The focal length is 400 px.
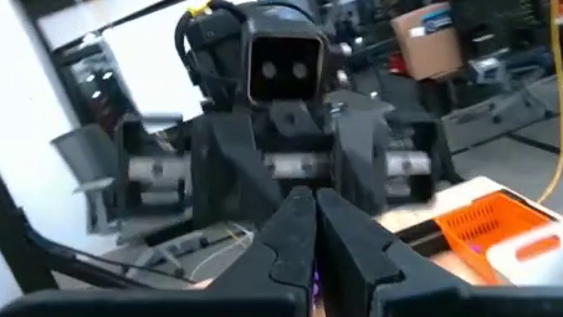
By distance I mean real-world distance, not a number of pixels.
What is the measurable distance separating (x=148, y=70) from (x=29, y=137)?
3.468 ft

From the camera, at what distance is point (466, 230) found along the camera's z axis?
63.1 cm

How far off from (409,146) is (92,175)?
2.78 metres

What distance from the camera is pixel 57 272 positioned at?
61.6 cm

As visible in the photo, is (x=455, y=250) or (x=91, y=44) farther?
(x=91, y=44)

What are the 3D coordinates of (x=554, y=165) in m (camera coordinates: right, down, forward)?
(1.644, 0.043, 2.411)

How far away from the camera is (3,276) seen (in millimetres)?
2823

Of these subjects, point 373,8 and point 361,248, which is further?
point 373,8

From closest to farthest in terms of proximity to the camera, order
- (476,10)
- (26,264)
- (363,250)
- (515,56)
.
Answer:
(363,250) → (26,264) → (476,10) → (515,56)

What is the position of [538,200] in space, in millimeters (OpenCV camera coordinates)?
(1364, 222, 2138)

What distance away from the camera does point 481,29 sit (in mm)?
2040

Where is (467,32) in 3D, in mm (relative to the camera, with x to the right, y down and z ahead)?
(968, -653, 2047)

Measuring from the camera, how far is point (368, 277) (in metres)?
0.06

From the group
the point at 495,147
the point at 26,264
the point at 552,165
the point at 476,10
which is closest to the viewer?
the point at 26,264

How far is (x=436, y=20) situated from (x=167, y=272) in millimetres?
2356

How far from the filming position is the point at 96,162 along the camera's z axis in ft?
9.01

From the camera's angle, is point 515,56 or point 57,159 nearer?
point 515,56

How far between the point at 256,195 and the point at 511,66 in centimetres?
360.5

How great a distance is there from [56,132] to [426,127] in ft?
11.64

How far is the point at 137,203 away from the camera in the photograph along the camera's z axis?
22.3cm

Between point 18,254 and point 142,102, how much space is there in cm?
262.9

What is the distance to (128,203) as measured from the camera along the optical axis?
0.22 meters

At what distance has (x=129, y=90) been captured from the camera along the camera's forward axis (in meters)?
3.01
